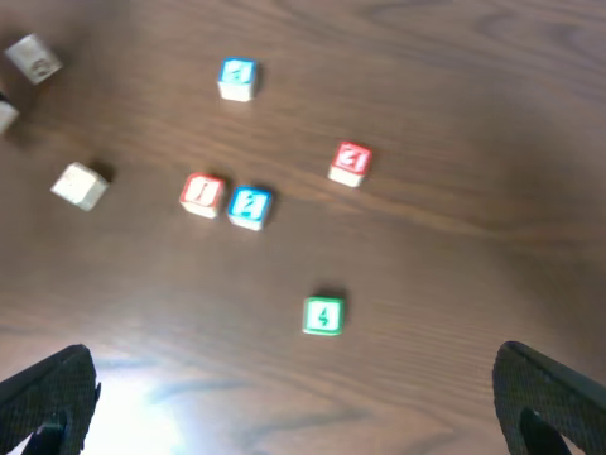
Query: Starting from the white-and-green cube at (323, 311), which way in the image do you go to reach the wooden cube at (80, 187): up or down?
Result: up
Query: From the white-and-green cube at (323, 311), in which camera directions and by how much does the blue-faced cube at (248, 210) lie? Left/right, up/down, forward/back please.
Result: left: 6.8 cm, up: 8.8 cm, forward: 2.4 cm
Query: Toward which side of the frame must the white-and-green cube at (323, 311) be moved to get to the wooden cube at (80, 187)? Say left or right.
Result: left
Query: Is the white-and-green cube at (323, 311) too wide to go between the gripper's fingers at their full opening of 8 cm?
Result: no
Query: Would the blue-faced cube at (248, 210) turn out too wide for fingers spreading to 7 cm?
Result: no
